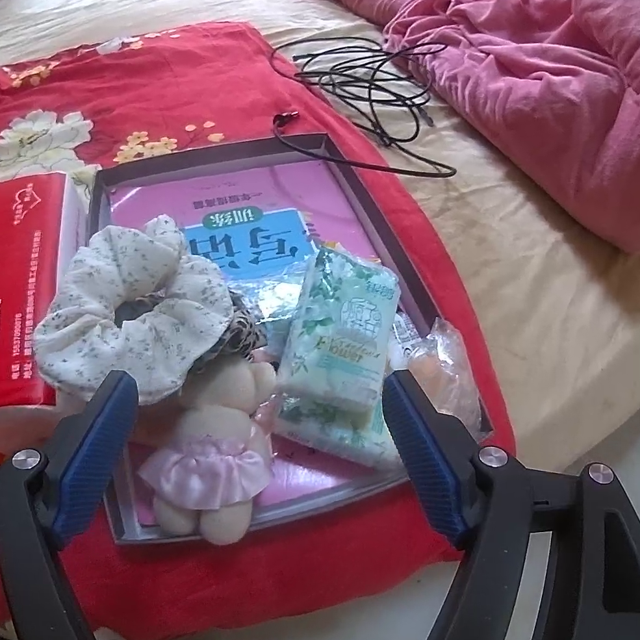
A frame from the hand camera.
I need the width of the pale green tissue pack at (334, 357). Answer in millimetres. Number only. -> 51
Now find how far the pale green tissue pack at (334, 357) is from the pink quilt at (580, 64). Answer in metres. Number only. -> 0.425
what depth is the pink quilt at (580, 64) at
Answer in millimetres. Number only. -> 292
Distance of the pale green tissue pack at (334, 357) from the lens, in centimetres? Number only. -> 19.2
